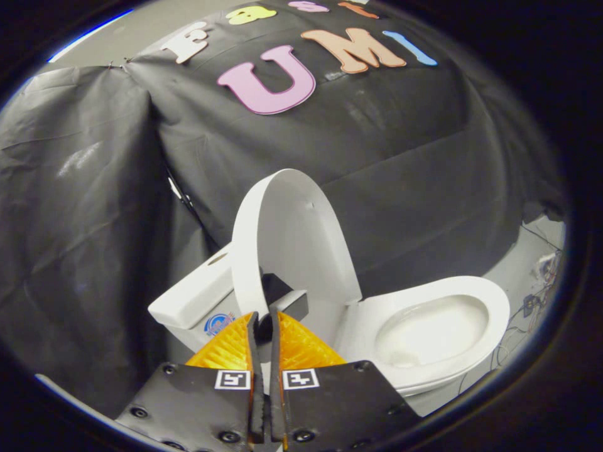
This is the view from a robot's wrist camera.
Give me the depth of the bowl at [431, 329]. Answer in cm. Estimated at 29.1 cm.
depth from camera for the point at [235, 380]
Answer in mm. Somewhere near 55 mm.
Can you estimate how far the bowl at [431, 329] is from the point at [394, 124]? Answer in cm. roughly 68.1 cm
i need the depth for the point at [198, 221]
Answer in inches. 26.4 in, roughly.
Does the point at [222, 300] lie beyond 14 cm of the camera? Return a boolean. true
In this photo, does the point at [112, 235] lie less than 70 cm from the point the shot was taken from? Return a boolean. true
